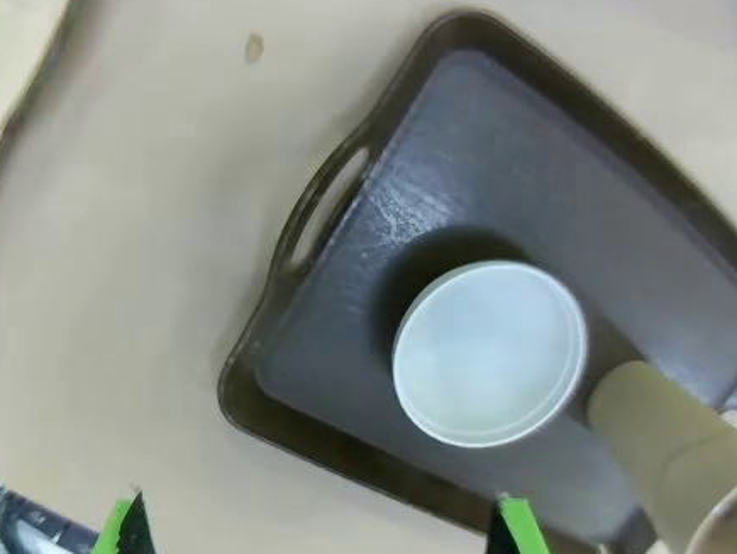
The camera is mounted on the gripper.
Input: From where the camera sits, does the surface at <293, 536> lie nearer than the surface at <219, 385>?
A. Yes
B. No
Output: B
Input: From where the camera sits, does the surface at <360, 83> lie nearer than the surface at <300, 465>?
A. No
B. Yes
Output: B
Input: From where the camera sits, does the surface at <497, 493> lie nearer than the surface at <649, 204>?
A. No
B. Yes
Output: A
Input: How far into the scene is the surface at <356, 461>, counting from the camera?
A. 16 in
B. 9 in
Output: A
